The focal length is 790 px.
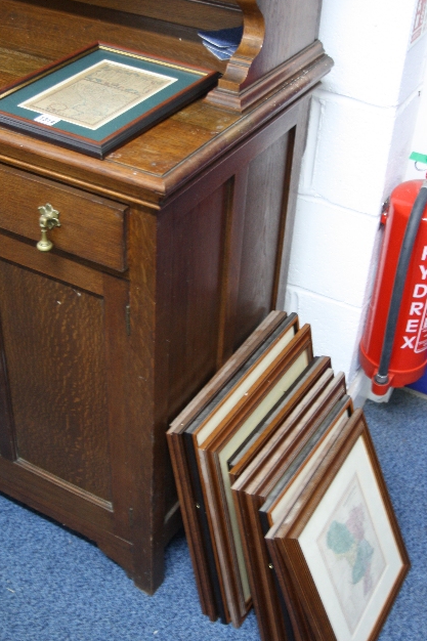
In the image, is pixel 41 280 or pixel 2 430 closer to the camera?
pixel 41 280

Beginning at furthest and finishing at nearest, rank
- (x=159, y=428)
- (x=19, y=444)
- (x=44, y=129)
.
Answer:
1. (x=19, y=444)
2. (x=159, y=428)
3. (x=44, y=129)

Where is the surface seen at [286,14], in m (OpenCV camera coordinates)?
(0.13, -0.53, 1.36)

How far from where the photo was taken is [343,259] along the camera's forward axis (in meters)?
1.83

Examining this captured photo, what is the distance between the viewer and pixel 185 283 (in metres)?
1.34

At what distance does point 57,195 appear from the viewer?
1.23 meters

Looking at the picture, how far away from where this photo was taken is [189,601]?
1.67 metres

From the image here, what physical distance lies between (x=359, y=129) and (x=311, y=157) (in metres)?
0.13

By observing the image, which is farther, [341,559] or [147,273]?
[341,559]

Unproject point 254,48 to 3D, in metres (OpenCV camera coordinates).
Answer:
(0.07, -0.45, 1.29)

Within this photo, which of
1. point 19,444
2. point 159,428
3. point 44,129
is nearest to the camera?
point 44,129

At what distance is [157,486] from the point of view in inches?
58.9

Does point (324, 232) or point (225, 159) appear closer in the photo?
point (225, 159)

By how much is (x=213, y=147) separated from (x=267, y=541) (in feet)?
2.20

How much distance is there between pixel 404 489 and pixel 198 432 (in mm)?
744

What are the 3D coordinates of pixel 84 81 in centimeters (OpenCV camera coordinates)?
(-22, -41, 135)

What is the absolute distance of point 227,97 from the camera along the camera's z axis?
130cm

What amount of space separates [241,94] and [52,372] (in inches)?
24.4

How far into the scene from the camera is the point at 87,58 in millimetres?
1431

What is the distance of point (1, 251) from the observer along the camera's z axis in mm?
1387

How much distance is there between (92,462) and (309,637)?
533 millimetres

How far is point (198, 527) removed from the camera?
1530 millimetres

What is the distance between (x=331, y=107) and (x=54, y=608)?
1.19 metres
